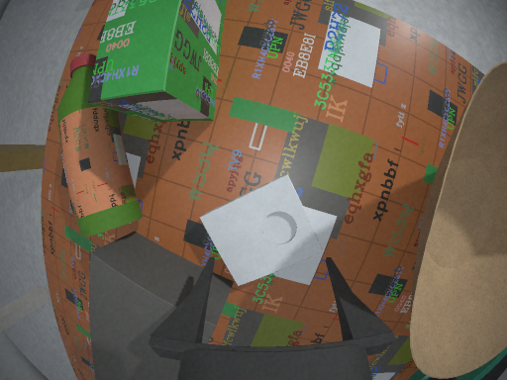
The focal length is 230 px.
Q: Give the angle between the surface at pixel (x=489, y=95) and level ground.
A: 55°.
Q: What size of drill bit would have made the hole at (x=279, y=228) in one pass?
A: 2.5 centimetres.
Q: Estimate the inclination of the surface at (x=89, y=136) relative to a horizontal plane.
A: 43°.
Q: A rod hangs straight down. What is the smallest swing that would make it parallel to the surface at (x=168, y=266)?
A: 0°.
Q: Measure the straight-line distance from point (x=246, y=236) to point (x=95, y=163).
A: 12.5 centimetres.
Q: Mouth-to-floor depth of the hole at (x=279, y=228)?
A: 0.3 centimetres.
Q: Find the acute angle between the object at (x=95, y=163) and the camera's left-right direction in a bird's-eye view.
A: 74°.
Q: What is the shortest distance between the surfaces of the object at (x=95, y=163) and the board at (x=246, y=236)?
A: 5.1 centimetres.
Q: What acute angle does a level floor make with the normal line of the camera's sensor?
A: 81°.
